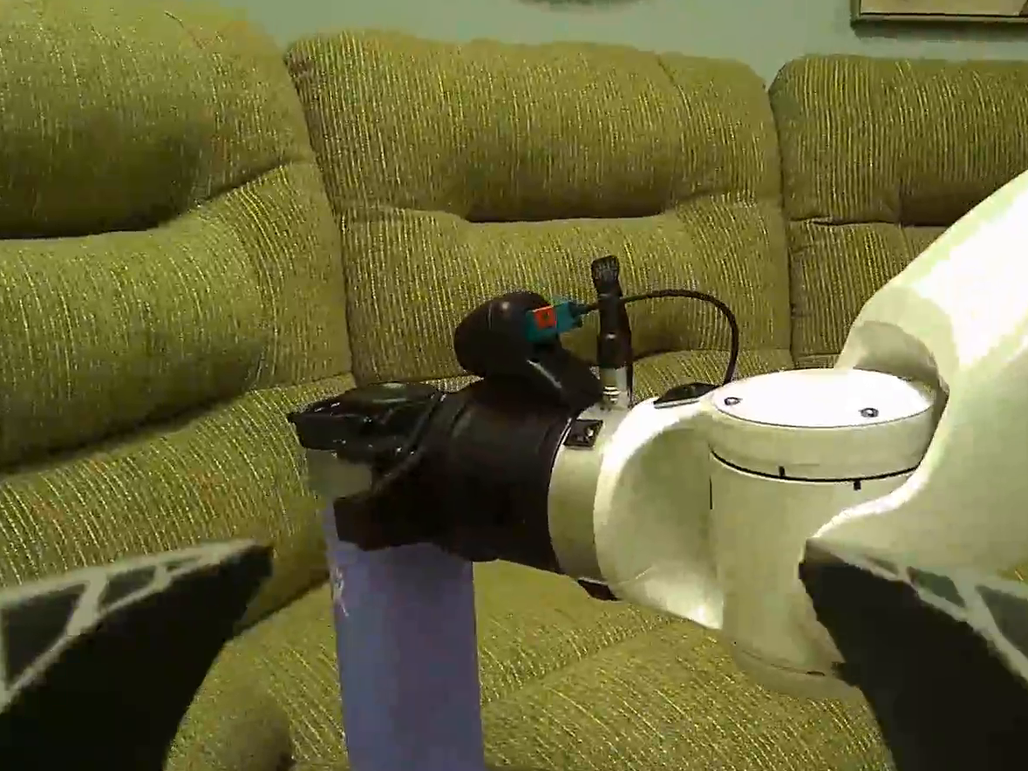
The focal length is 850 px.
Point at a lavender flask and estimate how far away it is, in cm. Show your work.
Position in the image: (411, 685)
Endpoints: (340, 674), (476, 661)
Size in pixels = √((476 - 340)² + (674 - 661)²) = 137 px
Actual size ≈ 6.9 cm
Distance from the camera = focal length · actual size / size in pixels = 850 · 6.9 / 137 = 42.8 cm
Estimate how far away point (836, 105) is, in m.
1.28
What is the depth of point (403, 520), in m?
0.35
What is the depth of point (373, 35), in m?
1.15
